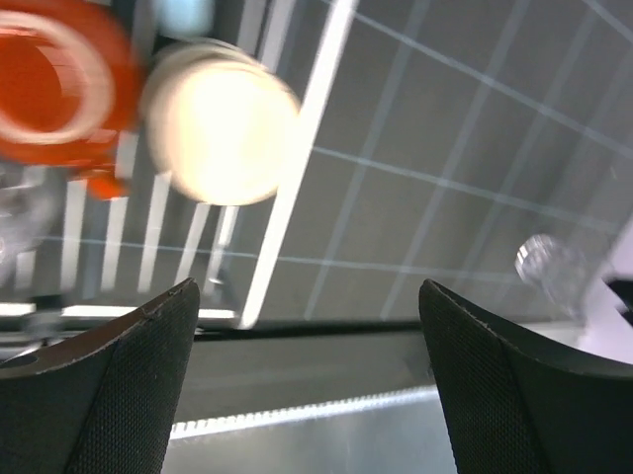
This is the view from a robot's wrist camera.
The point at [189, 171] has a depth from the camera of 171 mm.
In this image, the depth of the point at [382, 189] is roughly 390 mm.
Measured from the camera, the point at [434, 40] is 342 mm away.
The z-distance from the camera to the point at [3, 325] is 293 mm.
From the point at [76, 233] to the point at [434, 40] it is 335 mm.
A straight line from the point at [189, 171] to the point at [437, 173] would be 307 mm long.
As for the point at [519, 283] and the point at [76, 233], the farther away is the point at [519, 283].
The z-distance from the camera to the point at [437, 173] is 413 mm.
